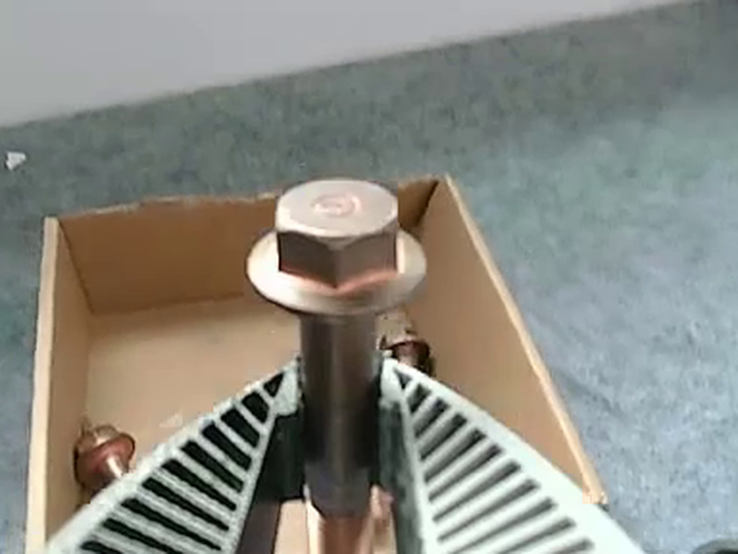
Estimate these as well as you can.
> So how far is point [492, 237] from point [246, 116]? [centimetres]
15.1 centimeters
> What's the z-distance of point [191, 70] from the camera? [centimetres]
46.5 centimeters
> What's the camera depth reading for point [700, 164]? [centimetres]
44.9 centimeters
> Using depth, how far is point [654, 64] from point [104, 347]? [centimetres]
36.5 centimeters
> Estimate the true distance between point [700, 164] and point [191, 70]. [centimetres]
27.4 centimeters
> Check which of point [492, 237] and point [583, 102] is farther from the camera.
point [583, 102]
> Is point [654, 64] out past 90 centimeters from the camera? Yes or no?
no
> Is point [104, 347] located more distant from the camera compared to point [246, 116]? Yes or no?
no
